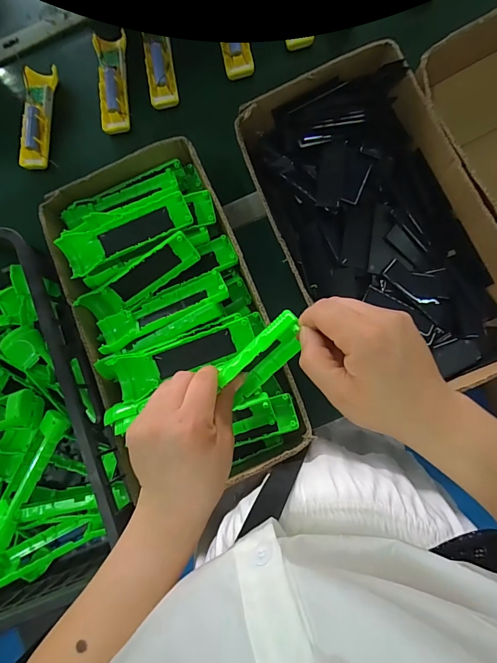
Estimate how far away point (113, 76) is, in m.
0.582
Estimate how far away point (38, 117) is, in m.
0.590
